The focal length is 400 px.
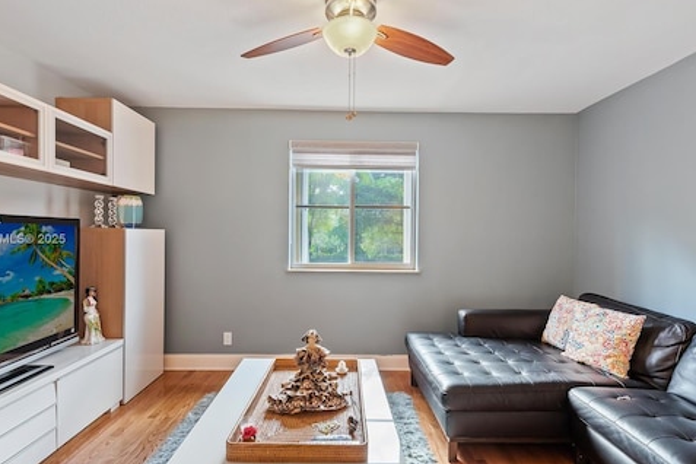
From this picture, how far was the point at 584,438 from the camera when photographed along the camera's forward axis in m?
2.05

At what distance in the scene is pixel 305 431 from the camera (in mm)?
1648

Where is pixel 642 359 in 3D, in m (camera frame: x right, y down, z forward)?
(1.71, 0.74, 2.34)

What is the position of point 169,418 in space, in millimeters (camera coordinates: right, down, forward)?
(-1188, 1244, 2663)

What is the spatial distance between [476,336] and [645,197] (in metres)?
1.55

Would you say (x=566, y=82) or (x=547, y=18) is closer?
(x=547, y=18)

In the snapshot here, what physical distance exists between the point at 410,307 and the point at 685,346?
1.93m

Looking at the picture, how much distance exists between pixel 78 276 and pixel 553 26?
320 centimetres

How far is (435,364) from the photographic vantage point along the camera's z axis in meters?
2.55

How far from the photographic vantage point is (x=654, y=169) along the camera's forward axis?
2.77 meters

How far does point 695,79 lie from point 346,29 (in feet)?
7.35

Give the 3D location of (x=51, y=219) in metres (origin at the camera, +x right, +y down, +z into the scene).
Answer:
(-1.77, -0.07, 2.41)

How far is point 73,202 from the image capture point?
2.98 meters

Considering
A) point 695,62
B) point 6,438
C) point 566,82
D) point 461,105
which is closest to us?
point 6,438

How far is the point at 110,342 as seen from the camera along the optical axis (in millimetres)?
2749

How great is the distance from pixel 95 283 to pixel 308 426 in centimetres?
202

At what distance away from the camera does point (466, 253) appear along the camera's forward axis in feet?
12.1

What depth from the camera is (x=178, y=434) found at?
96.7 inches

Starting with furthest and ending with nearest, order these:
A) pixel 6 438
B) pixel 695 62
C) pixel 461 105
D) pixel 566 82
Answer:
1. pixel 461 105
2. pixel 566 82
3. pixel 695 62
4. pixel 6 438

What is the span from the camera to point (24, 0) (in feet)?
6.33

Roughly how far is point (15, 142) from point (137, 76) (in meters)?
1.01

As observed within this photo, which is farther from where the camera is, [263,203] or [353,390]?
[263,203]
